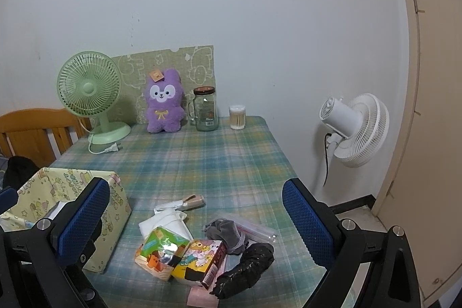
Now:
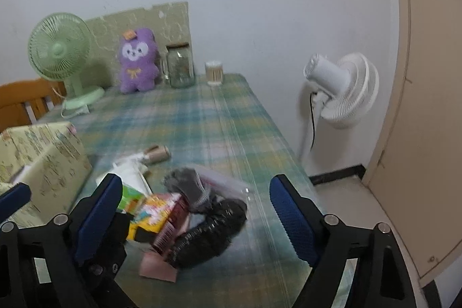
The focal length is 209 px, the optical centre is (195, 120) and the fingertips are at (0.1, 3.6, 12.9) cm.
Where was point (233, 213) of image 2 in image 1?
[265, 256]
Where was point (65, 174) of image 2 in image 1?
[112, 220]
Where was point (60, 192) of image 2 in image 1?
[108, 236]
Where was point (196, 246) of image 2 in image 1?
[236, 282]
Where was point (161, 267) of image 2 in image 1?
[206, 298]
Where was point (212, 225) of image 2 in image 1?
[249, 266]
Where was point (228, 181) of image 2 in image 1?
[258, 228]
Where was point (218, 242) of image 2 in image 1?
[252, 278]
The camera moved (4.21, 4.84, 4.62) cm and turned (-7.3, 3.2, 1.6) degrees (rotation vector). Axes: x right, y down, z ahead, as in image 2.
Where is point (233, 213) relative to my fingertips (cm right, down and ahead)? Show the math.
Same point in image 1: (265, 256)
Lens distortion: too large to triangulate
Depth ~ 18.9 cm
Right of the camera ~ 3.8 cm
Down from the camera ~ 9.2 cm
Offset = (right, down, depth) - fingertips = (3.8, 9.2, 18.9) - (0.1, 3.6, 12.9) = (3.7, 5.6, 6.0) cm
Between the fingers? no
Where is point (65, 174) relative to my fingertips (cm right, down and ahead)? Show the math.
Same point in image 1: (112, 220)
Lens distortion: too large to triangulate
Depth ~ 25.3 cm
Right of the camera ~ -19.0 cm
Down from the camera ~ 7.9 cm
Offset = (right, down, depth) - fingertips = (-19.0, 7.9, 25.3) - (0.1, 3.6, 12.9) = (-19.1, 4.3, 12.4) cm
Between the fingers? no
